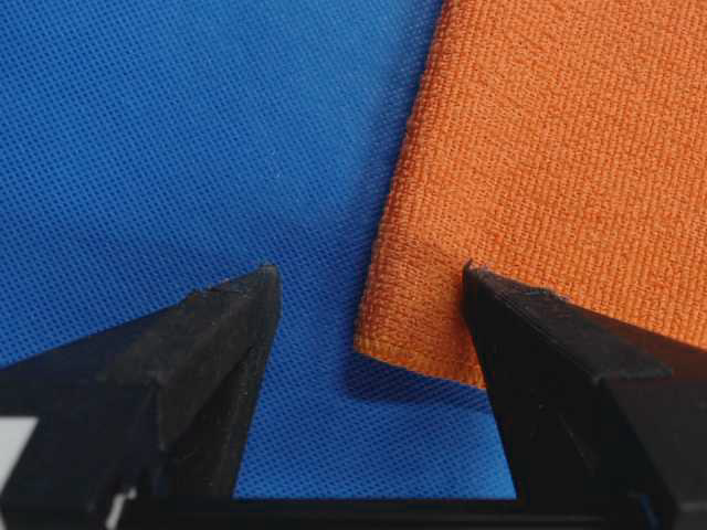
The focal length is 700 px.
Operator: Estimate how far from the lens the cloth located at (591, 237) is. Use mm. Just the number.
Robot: 170
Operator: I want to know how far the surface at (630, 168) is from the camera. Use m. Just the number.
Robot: 0.172
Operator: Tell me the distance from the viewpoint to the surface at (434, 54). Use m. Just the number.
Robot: 0.169
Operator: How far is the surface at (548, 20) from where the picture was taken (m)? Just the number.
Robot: 0.172
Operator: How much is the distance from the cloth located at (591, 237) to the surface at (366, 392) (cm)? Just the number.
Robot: 6.6
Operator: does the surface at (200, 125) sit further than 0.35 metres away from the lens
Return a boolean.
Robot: False
